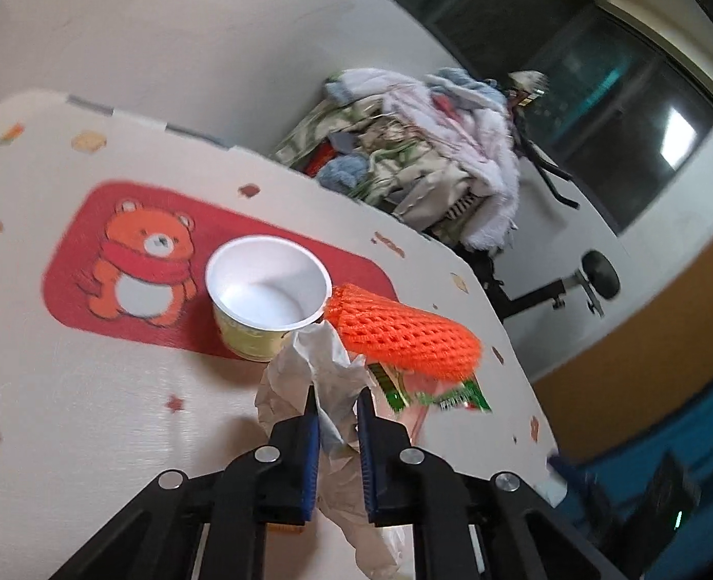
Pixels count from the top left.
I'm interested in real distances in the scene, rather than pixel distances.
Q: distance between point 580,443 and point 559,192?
approx. 110.1 centimetres

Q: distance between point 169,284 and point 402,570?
approx. 29.5 centimetres

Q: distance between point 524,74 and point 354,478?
approx. 193.8 centimetres

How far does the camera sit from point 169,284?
approx. 21.5 centimetres

